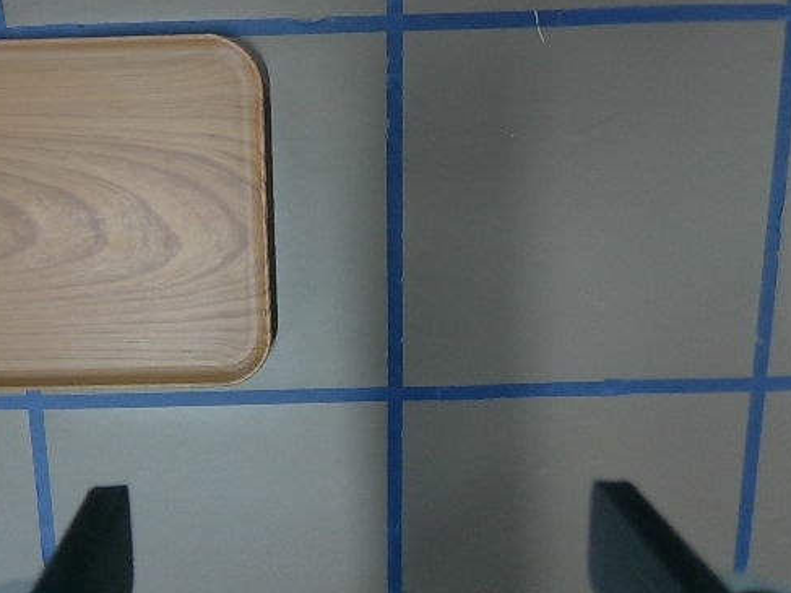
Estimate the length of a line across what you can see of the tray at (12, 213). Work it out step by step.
Actual size ≈ 22.5 cm
Edges: (18, 40), (26, 385)
Size in the image = sqrt((26 - 18)^2 + (385 - 40)^2) = 345 px
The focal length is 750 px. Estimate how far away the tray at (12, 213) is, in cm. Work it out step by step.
Distance from the camera = focal length * actual size / size in the image = 750 * 22.5 / 345 = 48.9 cm
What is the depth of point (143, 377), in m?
0.502
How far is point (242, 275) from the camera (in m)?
0.486
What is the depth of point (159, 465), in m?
0.516
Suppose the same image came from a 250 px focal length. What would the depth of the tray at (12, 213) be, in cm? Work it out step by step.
Distance from the camera = focal length * actual size / size in the image = 250 * 22.5 / 345 = 16.3 cm
